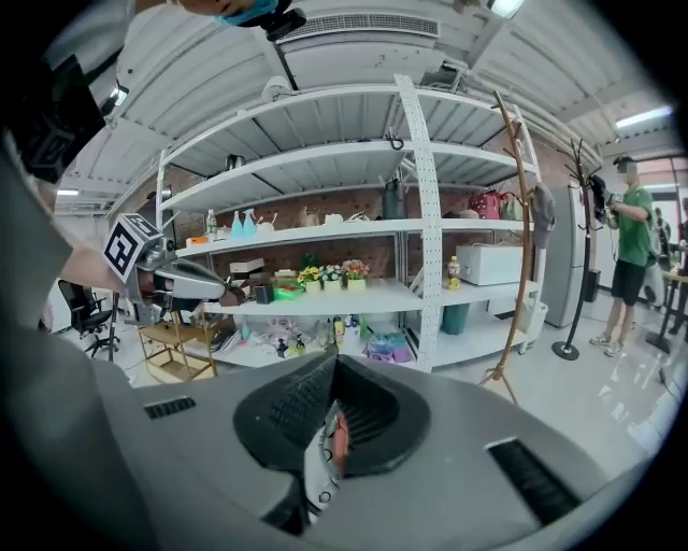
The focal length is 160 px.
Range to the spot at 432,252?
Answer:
0.774 meters.
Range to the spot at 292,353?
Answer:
1.102 meters.
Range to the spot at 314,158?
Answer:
0.766 meters.
